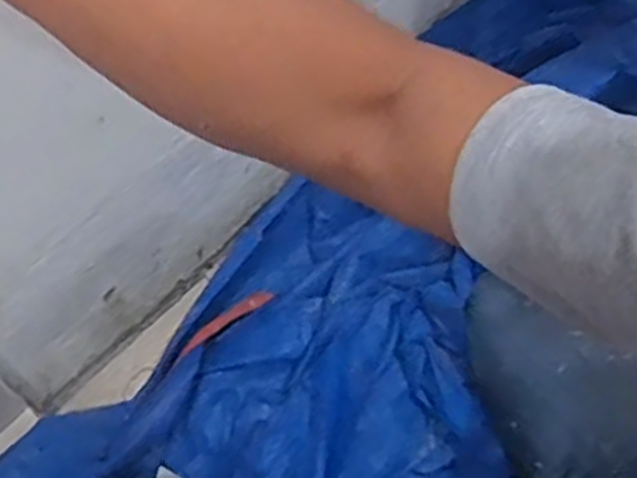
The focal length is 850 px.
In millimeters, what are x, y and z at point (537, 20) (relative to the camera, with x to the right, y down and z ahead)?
(289, -288, 1114)

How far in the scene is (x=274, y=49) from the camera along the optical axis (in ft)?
1.101

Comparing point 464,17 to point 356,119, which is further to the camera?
point 464,17

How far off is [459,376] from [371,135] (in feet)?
2.104

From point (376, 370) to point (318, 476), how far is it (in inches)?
6.31

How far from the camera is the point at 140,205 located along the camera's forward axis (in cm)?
90.0

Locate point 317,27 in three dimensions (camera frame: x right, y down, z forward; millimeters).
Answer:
(-1, -85, 341)

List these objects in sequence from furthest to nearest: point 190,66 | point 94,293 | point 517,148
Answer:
point 94,293 → point 190,66 → point 517,148

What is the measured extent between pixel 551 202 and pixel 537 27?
887 millimetres

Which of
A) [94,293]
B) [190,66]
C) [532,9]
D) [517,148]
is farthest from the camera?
[532,9]

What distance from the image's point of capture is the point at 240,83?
13.37 inches

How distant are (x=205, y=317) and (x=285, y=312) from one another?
96 mm

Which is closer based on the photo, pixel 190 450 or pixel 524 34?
pixel 190 450

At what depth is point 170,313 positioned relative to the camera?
1.073 m

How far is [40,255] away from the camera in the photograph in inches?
33.10

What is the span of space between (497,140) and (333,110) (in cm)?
7.2

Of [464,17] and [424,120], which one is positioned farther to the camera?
[464,17]

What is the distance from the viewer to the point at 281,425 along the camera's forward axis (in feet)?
3.042

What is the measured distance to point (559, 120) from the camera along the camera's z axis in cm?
30.4

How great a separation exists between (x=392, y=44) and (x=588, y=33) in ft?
2.645

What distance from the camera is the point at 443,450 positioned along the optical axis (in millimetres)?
957

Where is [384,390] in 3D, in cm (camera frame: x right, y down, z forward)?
(7.6, 17.4, 97.4)

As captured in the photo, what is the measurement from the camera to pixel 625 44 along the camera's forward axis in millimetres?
987
